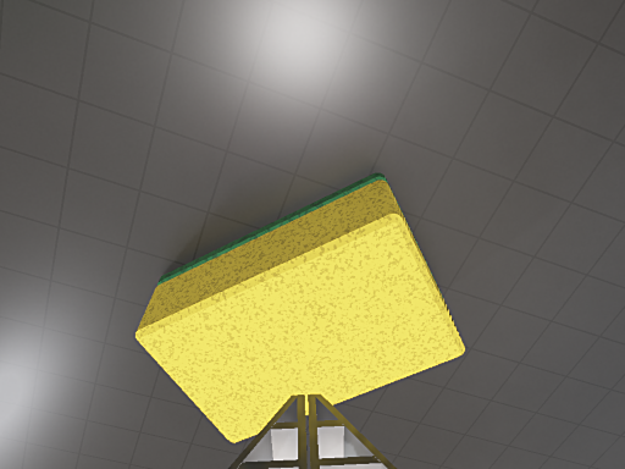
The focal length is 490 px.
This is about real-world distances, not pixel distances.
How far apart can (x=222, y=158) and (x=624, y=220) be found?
155 mm

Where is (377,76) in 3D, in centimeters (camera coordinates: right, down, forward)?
(2.2, -5.2, 16.2)

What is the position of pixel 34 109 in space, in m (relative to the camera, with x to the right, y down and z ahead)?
(-0.093, -0.042, 0.165)

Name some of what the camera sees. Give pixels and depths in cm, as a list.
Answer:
- sponge (302, 312): 16.3 cm

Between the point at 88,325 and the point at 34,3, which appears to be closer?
the point at 34,3

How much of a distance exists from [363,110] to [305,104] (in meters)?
0.02

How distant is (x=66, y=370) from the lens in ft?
0.72

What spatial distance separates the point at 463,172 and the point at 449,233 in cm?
2.5

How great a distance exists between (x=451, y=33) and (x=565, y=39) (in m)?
0.04

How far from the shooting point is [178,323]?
0.537 feet

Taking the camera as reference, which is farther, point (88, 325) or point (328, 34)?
point (88, 325)

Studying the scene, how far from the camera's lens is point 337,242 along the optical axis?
151mm

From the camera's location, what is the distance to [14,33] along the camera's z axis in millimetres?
153

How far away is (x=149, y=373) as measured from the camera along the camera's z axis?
0.22 metres

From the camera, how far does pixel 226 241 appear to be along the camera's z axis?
0.626 ft

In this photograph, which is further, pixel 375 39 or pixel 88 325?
pixel 88 325

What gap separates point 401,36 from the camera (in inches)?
6.16

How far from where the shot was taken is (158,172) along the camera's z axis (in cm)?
17.7
